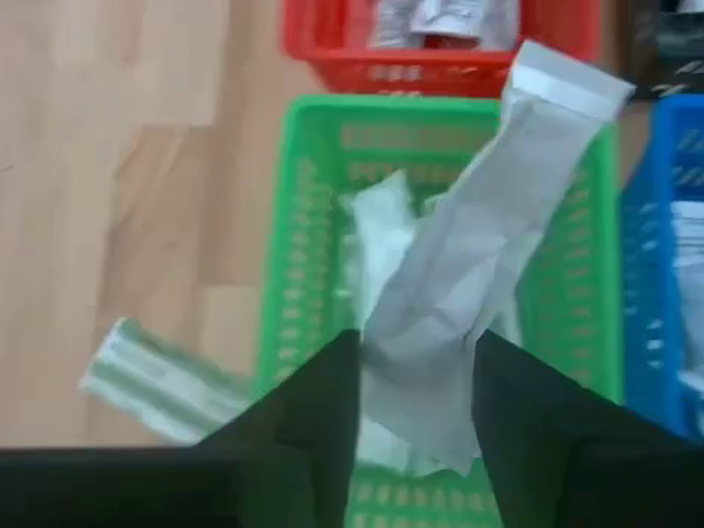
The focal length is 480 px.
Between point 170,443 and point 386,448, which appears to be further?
point 170,443

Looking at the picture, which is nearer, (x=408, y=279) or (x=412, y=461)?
(x=408, y=279)

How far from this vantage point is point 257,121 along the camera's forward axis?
235mm

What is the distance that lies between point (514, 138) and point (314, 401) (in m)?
0.064

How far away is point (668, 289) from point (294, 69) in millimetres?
190

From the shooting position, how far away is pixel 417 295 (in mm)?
105

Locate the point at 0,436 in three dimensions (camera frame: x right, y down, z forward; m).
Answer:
(-0.158, 0.078, 0.221)

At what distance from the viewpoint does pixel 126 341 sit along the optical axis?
0.220 metres

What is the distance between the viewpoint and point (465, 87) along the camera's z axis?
193mm

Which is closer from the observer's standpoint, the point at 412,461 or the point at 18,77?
the point at 412,461

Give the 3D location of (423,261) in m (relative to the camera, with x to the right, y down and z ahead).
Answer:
(0.015, 0.000, 0.103)

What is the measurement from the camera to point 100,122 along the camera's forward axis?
0.806ft

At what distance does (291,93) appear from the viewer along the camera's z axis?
0.236m

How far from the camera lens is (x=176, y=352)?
8.57 inches

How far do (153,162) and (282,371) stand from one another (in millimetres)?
135

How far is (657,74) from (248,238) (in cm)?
18.7

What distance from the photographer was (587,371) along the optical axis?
154 mm
